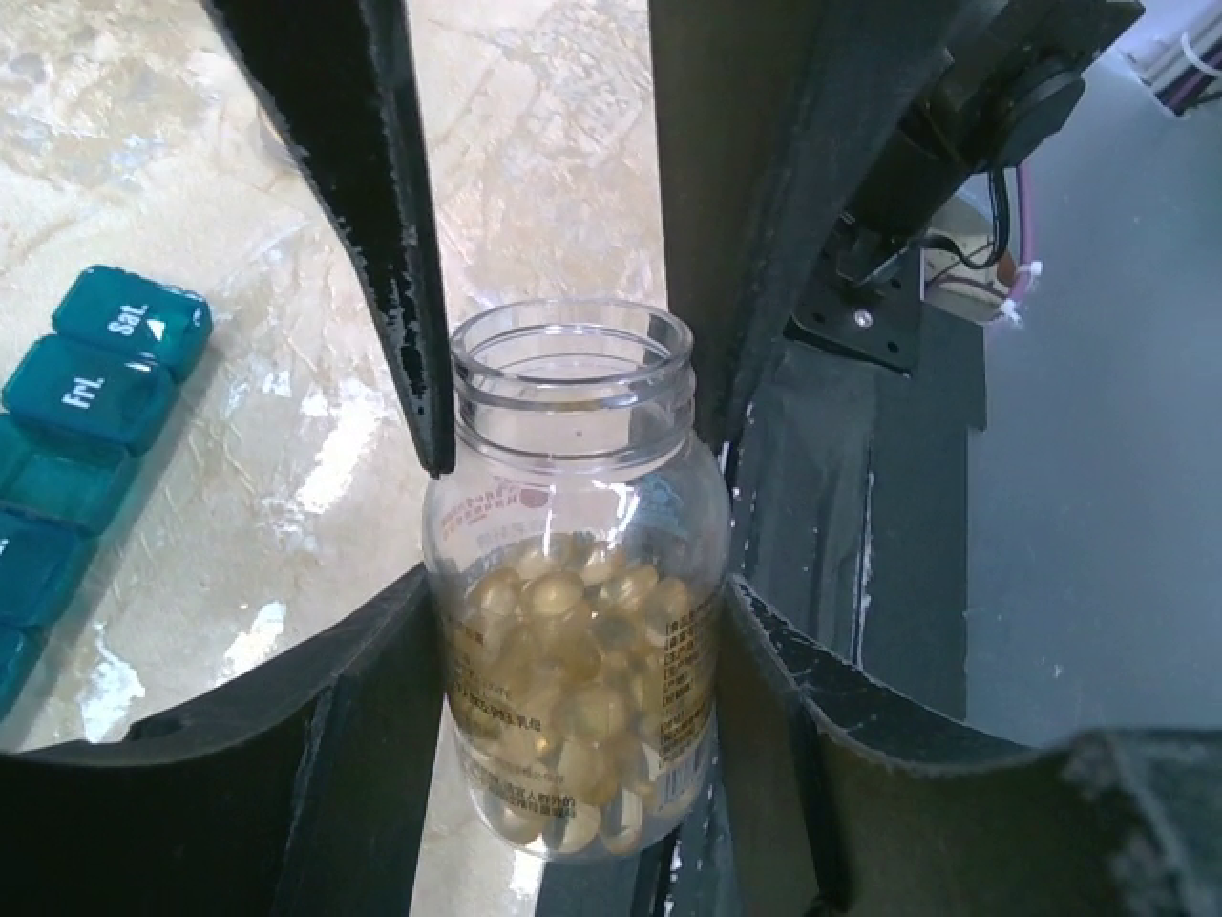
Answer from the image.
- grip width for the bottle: 4.6 centimeters
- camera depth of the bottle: 10.4 centimeters
